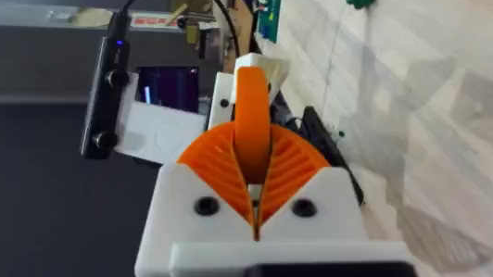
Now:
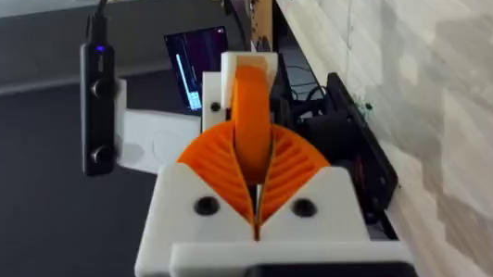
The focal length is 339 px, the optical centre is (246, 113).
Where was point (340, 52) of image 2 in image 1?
[319, 88]
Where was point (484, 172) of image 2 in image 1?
[440, 181]
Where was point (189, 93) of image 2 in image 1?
hidden
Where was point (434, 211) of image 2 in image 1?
[395, 223]
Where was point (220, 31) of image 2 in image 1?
[193, 70]
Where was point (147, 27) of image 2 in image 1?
hidden
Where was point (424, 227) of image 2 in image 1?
[385, 239]
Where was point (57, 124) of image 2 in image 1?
[0, 142]
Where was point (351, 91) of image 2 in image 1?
[325, 121]
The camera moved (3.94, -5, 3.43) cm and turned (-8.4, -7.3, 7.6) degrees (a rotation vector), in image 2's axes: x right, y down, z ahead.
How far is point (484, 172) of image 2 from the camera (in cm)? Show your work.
In image 1: (440, 181)
Lens distortion: small
Corrected for the turn = (440, 181) rotated by (8.4, 7.3, -7.6) degrees = (504, 103)
Parallax in y = 103 − 172 = -69 px
Pixels from centre = 103 − 113 = -10 px
Depth = (focal length × move down − pixels from centre × move ahead) ÷ parallax = (339 × (-5) − (-10) × 3.43) ÷ (-69) = (-1695 − (-34.3)) ÷ (-69) = -1660.7 ÷ (-69) = 24.1 cm
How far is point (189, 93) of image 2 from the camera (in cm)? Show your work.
In image 1: hidden, so can't triangulate
Depth ≈ 250.5 cm
